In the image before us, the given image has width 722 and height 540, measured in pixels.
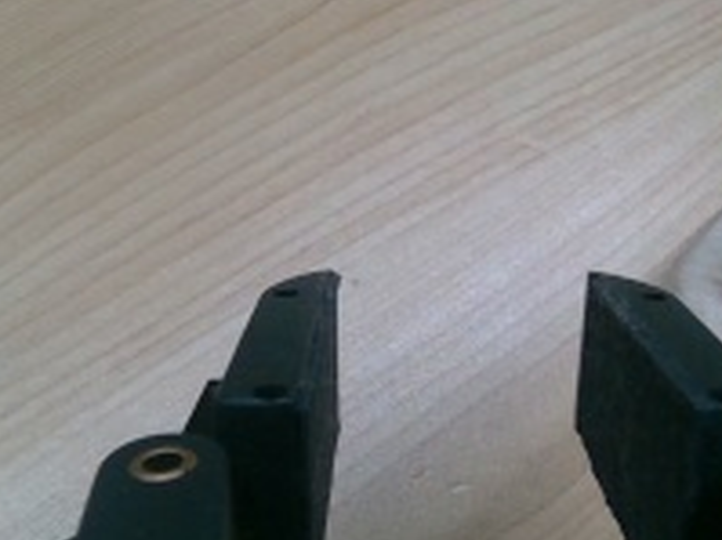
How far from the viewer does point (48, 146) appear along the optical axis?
18.8 centimetres

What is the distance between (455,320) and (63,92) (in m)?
0.115

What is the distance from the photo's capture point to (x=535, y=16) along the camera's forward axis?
0.685 feet

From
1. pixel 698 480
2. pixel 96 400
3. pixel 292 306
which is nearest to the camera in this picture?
pixel 698 480

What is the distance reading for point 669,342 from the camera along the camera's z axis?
8.3 centimetres

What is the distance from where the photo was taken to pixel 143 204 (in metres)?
0.177

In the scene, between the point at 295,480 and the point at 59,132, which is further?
the point at 59,132

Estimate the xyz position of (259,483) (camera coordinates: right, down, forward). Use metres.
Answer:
(-0.010, 0.020, 0.075)

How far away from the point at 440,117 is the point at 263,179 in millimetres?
45

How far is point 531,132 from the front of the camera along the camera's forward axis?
186 millimetres

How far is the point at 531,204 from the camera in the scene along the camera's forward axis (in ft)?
0.569

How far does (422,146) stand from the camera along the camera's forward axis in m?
0.184

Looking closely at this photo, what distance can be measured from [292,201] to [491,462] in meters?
0.073

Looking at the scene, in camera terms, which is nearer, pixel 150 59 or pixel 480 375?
pixel 480 375

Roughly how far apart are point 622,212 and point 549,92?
39 mm

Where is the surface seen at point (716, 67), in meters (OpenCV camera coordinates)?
(0.090, -0.051, 0.196)

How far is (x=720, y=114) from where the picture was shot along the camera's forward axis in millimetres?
187

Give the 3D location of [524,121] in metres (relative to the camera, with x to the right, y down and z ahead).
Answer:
(0.039, -0.035, 0.188)

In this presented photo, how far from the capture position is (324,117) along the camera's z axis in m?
0.190

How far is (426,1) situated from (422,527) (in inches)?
5.58

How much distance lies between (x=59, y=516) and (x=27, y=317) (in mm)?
44

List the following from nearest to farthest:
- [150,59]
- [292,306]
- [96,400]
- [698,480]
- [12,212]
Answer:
[698,480]
[292,306]
[96,400]
[12,212]
[150,59]
